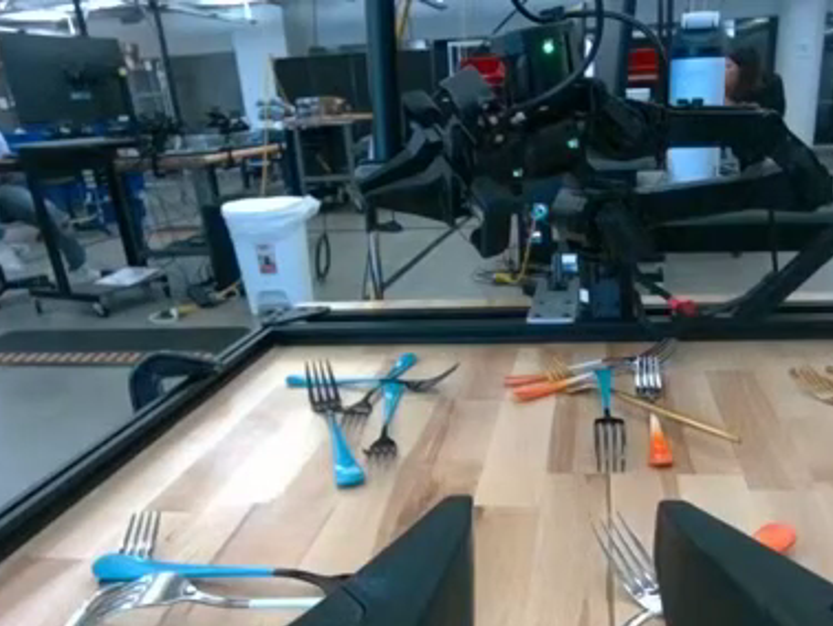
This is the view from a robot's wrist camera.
Is the handle located at (347, 466) sitting left or right of the fingertips?
1. left
2. right
1
How far is the handle located at (347, 466) in front of your fingers, counting only the gripper's forward direction?
1. 10.0 centimetres
2. 68.7 centimetres
3. 19.0 centimetres
4. 36.1 centimetres
4
